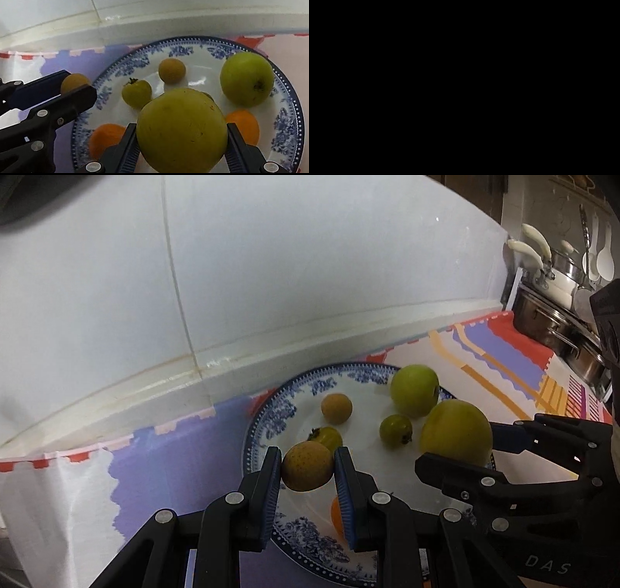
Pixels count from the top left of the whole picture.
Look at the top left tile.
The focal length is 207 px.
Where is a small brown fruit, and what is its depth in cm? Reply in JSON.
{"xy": [172, 70], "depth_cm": 20.9}
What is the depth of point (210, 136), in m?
0.091
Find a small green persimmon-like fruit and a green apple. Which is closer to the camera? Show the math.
Small green persimmon-like fruit: pixel (137, 93), depth ~ 19.1 cm
Green apple: pixel (246, 79), depth ~ 16.2 cm
Depths: 16.2 < 19.1
Closer: green apple
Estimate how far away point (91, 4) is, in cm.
24.2
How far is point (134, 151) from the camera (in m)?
0.098
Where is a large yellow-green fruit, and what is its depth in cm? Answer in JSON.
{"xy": [182, 133], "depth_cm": 9.0}
